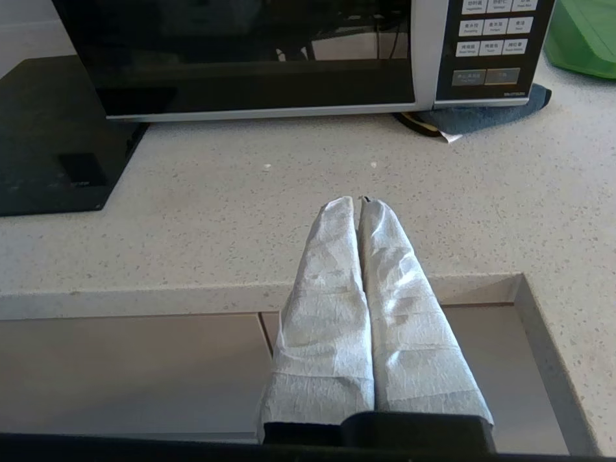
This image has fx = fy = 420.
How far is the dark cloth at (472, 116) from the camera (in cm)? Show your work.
True size ≈ 16.4 cm
Endpoints: (411, 130), (549, 100)
Apparent size = √((549 - 411)² + (130 - 100)²) = 141 px
Distance from the camera = focal length · true size / apparent size = 420 · 16.4 / 141 = 48.9 cm
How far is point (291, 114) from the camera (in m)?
0.465
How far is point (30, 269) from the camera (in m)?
0.344
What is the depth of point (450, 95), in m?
0.447
